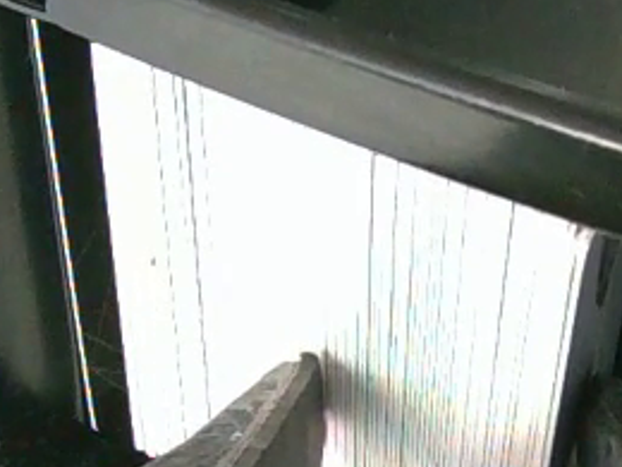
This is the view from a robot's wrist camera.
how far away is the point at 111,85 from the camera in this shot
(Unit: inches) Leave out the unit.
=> 6
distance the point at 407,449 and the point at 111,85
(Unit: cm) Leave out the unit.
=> 6
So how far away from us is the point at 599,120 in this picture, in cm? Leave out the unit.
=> 8
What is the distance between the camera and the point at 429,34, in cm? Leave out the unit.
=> 11
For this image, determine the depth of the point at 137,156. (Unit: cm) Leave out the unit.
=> 15
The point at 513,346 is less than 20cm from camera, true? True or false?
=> true
